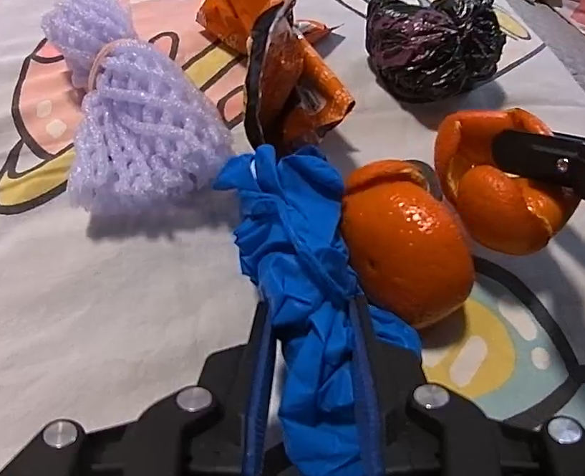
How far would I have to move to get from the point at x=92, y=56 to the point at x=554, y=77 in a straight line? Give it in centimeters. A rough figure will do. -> Just about 32 centimeters.
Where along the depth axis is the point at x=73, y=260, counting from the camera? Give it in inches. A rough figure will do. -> It's about 6 inches away.
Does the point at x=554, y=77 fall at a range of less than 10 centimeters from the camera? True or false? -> False
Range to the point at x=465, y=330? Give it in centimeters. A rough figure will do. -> About 17 centimeters.
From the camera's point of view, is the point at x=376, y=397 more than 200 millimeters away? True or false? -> False
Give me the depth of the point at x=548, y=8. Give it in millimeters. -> Approximately 754 millimeters.
